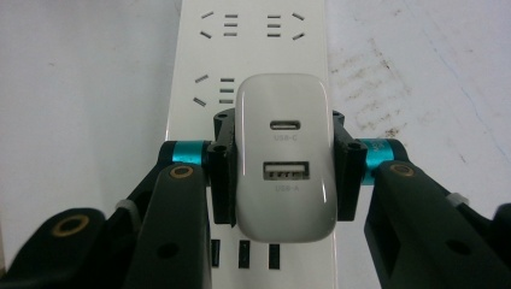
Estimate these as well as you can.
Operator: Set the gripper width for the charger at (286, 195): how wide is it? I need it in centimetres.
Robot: approximately 3.2 cm
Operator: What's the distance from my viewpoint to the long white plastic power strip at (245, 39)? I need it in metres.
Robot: approximately 0.151 m
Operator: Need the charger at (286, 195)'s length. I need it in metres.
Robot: approximately 0.060 m
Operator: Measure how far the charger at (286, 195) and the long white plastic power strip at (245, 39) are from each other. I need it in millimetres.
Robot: approximately 101 mm
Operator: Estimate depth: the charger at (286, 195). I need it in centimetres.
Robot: approximately 8.8 cm
